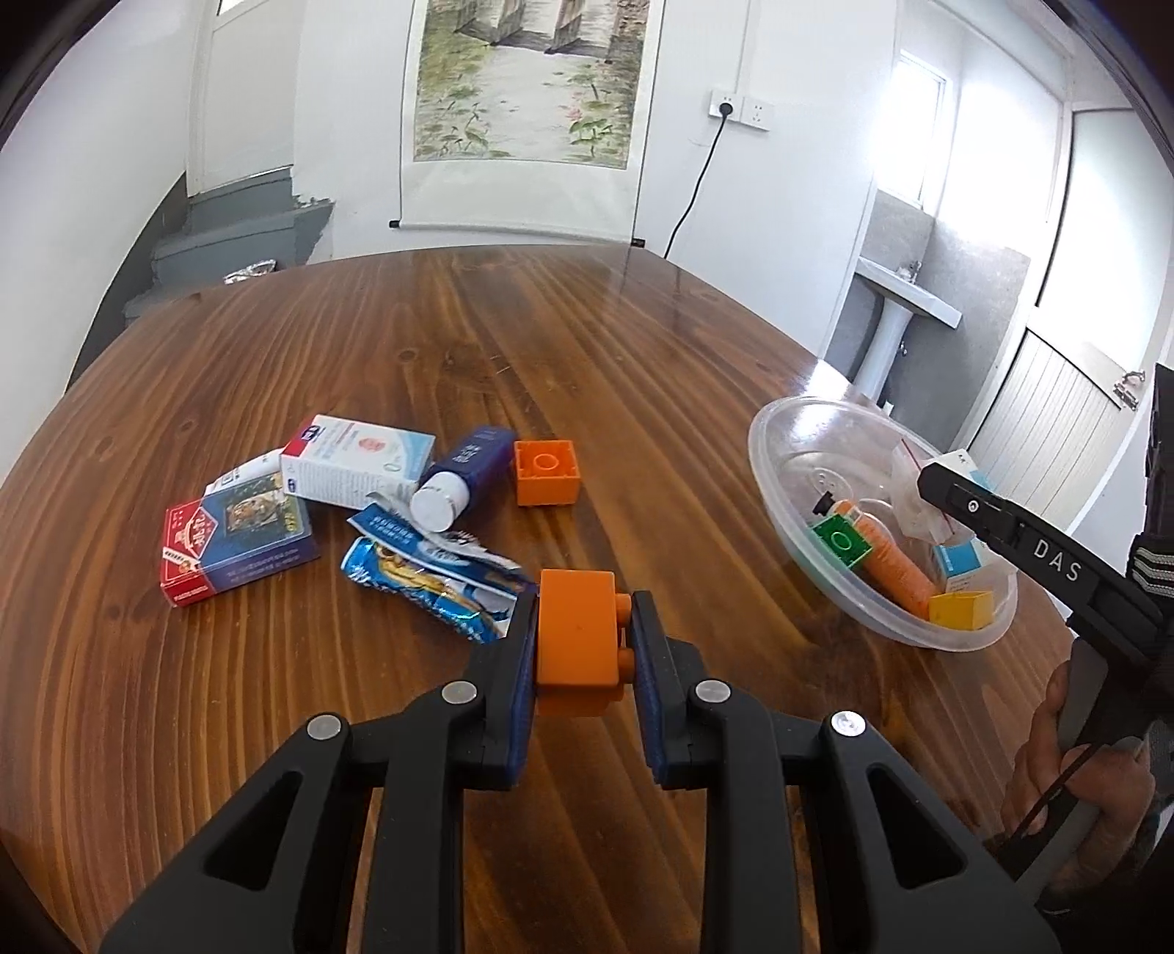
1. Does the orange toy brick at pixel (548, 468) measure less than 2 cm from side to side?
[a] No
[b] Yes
a
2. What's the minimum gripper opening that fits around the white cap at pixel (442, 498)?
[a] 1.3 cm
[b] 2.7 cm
b
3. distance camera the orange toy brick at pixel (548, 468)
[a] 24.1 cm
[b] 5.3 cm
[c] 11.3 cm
a
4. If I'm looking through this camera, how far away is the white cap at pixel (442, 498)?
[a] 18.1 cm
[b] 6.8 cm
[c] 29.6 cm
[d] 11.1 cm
a
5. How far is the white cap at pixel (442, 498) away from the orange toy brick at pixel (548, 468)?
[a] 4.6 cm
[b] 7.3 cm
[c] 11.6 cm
b
